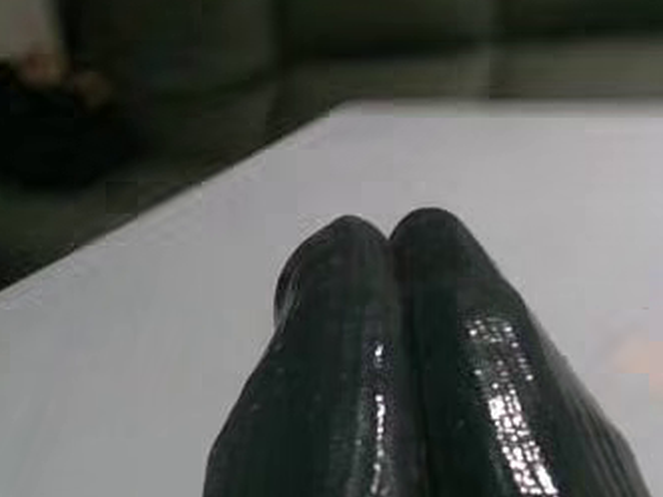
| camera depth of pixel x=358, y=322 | 7.2 centimetres |
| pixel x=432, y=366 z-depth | 6.9 centimetres |
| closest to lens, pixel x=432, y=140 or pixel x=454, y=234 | Pixel x=454, y=234 |
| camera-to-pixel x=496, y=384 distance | 6.5 centimetres |
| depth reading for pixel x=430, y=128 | 84.2 centimetres |
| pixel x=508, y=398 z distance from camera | 6.4 centimetres |
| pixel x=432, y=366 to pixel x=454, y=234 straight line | 2.1 centimetres |
